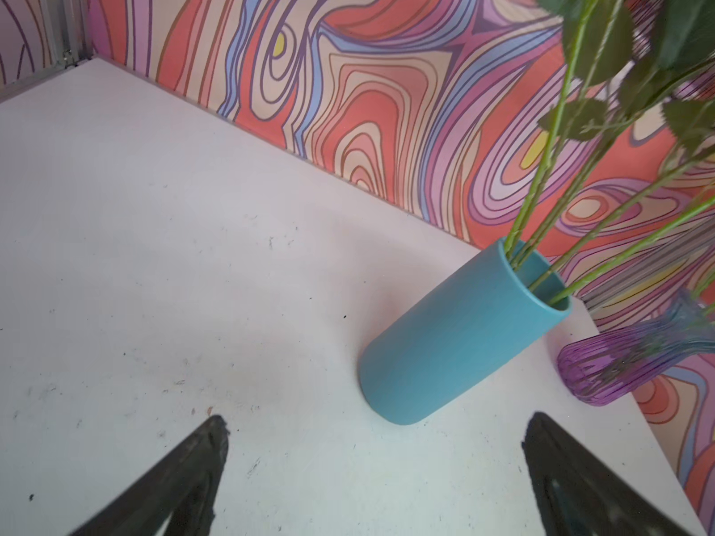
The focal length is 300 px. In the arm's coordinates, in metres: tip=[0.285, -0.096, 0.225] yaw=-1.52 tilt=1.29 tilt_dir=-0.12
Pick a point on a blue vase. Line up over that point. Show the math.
Blue vase: at (479, 319)
Spot straight below the gripper: (227, 520)
Gap right in the image ≈ 0.115 m
Gap up in the image ≈ 0.099 m
Image right, in the arm's axes = (cos(yaw), sin(yaw)) = (cos(-1.52), sin(-1.52)) = (0.051, -0.999)
Image up, in the arm's axes = (-sin(yaw), cos(yaw)) = (0.999, 0.051)
Move = gap right × image right + gap up × image up = 0.115 × (0.051, -0.999) + 0.099 × (0.999, 0.051) = (0.105, -0.110) m
New position = tip + move = (0.285, -0.096) + (0.105, -0.110) = (0.390, -0.206) m
Length of the move = √(0.105² + (-0.110)²) = 0.152 m
Already lined up (within 0.02 m)? 0.152 ≥ 0.02, so no
